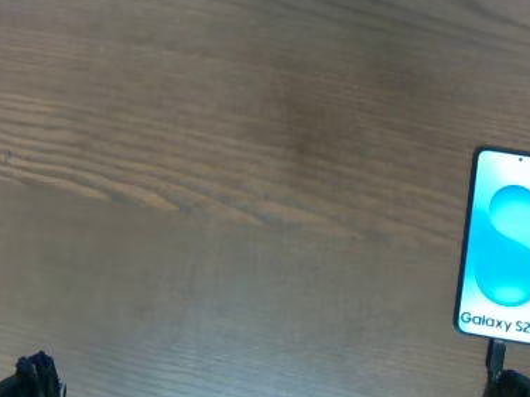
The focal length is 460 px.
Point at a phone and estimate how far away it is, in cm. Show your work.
Location: (513, 216)
Opposite edges: (500, 337), (521, 152)
Span in pixels = √((521 − 500)² + (337 − 152)²) = 186 px
True span ≈ 15.6 cm
Depth = focal length × true span / span in pixels = 460 × 15.6 / 186 = 38.6 cm
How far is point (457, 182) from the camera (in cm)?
39.3
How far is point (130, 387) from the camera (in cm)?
37.6
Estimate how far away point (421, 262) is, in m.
0.386
